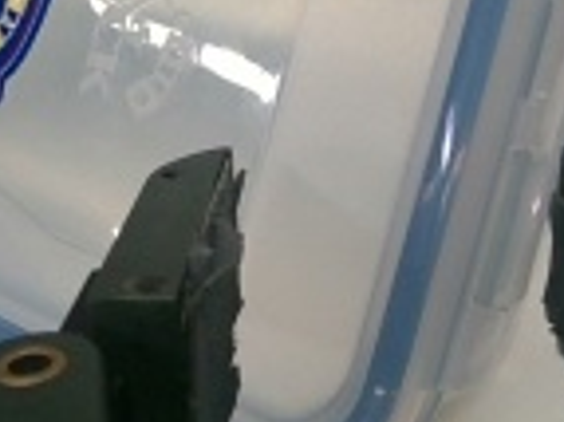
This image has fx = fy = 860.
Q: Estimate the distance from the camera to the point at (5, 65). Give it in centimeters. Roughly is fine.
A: 17 cm
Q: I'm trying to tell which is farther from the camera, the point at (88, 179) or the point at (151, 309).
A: the point at (88, 179)
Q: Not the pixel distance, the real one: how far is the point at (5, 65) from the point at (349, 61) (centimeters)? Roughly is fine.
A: 9 cm
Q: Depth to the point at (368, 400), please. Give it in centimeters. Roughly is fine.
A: 10 cm
